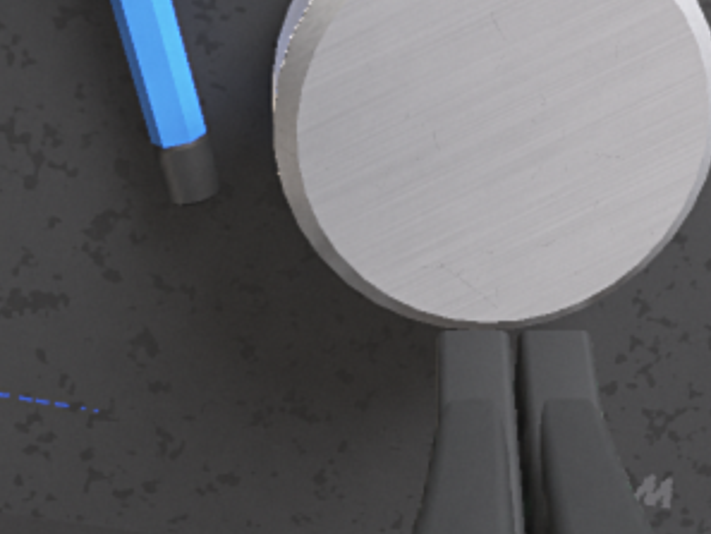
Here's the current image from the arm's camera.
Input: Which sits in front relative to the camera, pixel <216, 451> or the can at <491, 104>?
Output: The can at <491, 104>
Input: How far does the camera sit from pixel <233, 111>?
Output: 0.225 m
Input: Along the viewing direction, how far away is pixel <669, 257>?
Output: 0.247 m
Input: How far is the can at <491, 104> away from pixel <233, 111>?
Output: 0.060 m
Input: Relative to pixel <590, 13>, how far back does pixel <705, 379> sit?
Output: 0.076 m
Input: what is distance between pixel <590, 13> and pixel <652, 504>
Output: 0.144 m
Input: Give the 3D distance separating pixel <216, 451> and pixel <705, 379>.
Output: 0.119 m
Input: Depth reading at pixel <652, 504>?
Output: 0.277 m
